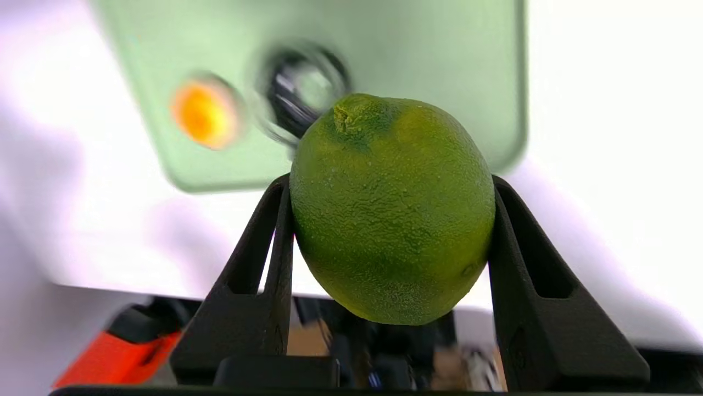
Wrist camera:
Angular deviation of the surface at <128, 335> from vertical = 9 deg
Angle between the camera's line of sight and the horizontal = 58 deg
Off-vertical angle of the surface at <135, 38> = 88 deg
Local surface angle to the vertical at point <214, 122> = 83 deg
